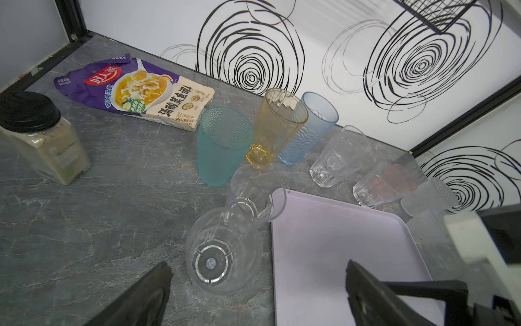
[request] If the soup packet located at (x=122, y=85) is struck on the side facing toward the teal tumbler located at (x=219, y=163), which way does it get knocked from the camera's view, left or right?
[reply] left
[request] To grab the dark-lidded jar from the side while staying clear of the teal tumbler, approach from its right or left side, camera's view?
[reply] left
[request] Which statement about distance from the camera is false: the dark-lidded jar is nearer or the soup packet located at (x=122, y=85) is nearer?
[reply] the soup packet is nearer
[request] With fake shallow focus locked on the nearest part of the scene, which of the dark-lidded jar or the soup packet located at (x=122, y=85) would look softer?
[reply] the soup packet
